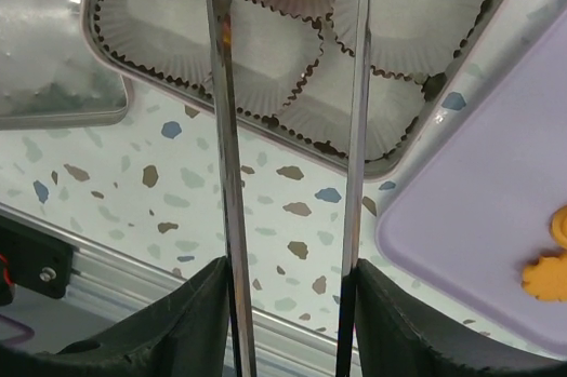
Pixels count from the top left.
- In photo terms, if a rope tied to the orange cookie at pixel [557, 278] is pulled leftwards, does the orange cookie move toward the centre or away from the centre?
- Toward the centre.
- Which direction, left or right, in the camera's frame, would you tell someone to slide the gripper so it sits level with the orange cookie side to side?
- Right.
